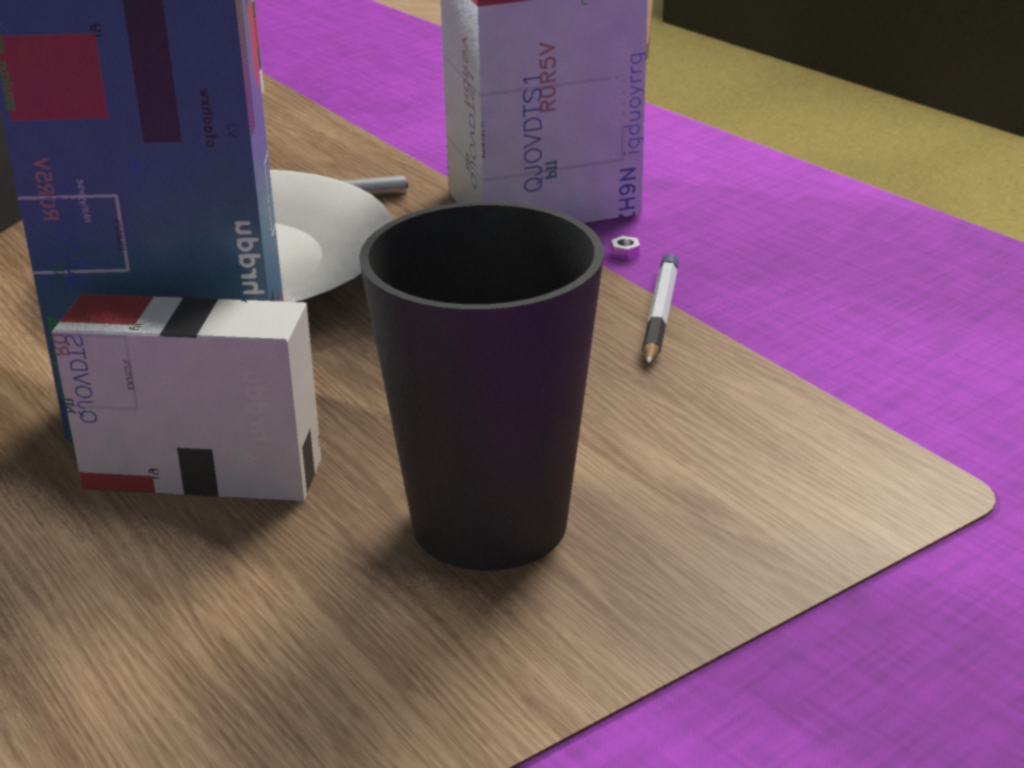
(1) what is distance between the nut at pixel [625, 248] and the pencil at pixel [660, 307]
Use cm. Answer in JSON.
Solution: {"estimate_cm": 6.8}
(2) what is distance between the cup at pixel [485, 371] and the box at pixel [190, 395]
Use cm. Answer in JSON.
Solution: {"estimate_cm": 13.1}
(3) closer one? the nut at pixel [625, 248] / the box at pixel [190, 395]
Answer in JSON.
Solution: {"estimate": "box"}
(4) More than 13 cm wide: is that true of the cup at pixel [485, 371]? Answer in JSON.
Solution: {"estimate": false}
(5) How wide is the box at pixel [190, 395] where the fingers would close on it, in cm? Answer in JSON.
Solution: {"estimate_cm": 9.3}
(6) Need to know how long the cup at pixel [485, 371] is before moving on. Use cm. Answer in JSON.
Solution: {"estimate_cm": 12.9}
(7) Depth reading at the cup at pixel [485, 371], in cm? Answer in JSON.
Solution: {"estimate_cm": 49.1}
